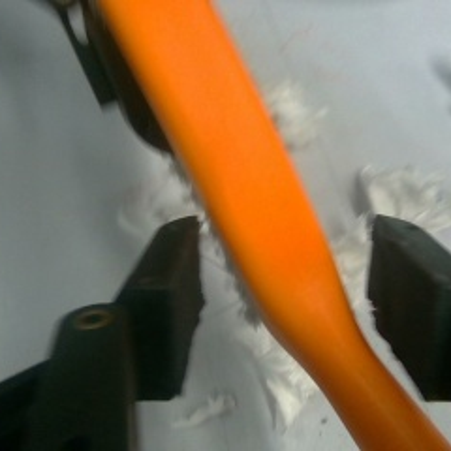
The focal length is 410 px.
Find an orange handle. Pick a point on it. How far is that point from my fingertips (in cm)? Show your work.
Where the fingertips would meet: at (281, 248), depth ≈ 11.2 cm
Orange handle: at (168, 32), depth ≈ 7.3 cm
Ahead = object depth - fingertip depth = 7.3 - 11.2 = -3.9 cm
Right of the fingertips ≈ -2.3 cm
Down from the fingertips ≈ -4.1 cm
Distance = √(ahead² + right² + down²) = √((-3.9)² + (-2.3)² + (-4.1)²) = 6.1 cm
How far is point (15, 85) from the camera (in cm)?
25.6
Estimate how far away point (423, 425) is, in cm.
7.7
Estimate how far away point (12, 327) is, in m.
0.197
